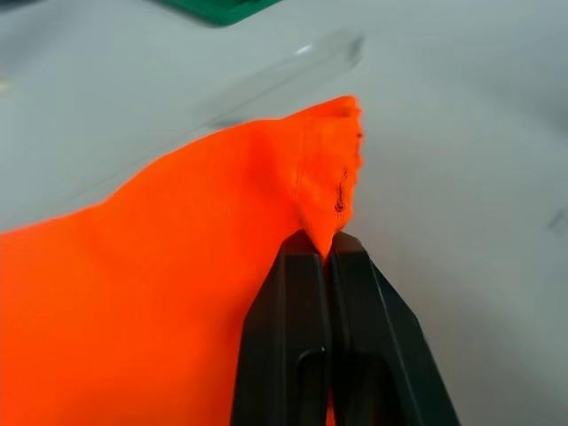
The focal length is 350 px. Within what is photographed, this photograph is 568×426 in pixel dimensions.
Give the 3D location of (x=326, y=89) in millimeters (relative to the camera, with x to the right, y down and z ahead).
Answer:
(33, -97, 271)

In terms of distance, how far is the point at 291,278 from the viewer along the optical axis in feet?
0.225

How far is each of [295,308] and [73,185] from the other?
0.752 feet

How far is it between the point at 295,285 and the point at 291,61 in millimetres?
275

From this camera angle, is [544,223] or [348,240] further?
[544,223]

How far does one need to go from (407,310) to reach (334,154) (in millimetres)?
48

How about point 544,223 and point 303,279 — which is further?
point 544,223

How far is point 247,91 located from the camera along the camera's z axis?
280 mm

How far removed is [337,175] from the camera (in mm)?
94

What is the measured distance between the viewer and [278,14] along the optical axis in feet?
1.180

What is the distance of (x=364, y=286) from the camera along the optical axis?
6.7 centimetres

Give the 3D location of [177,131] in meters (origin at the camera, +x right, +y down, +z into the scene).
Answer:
(-0.079, -0.061, 0.259)

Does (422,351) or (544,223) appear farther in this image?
(544,223)

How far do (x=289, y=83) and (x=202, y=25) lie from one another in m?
0.155

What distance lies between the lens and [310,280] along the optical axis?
2.67 inches

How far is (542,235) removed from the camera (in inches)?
6.77

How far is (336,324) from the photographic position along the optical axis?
2.44 inches

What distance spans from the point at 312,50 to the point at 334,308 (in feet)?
0.965

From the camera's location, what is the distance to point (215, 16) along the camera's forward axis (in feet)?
1.191

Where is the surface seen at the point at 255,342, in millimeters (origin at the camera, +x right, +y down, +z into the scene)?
(-5, 22, 61)

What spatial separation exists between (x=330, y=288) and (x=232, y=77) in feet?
0.875
